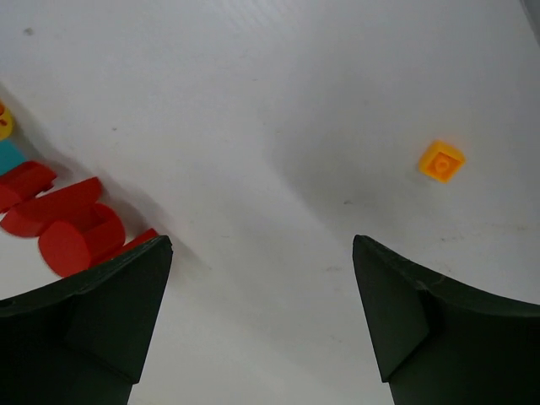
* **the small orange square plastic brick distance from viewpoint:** 7 inches
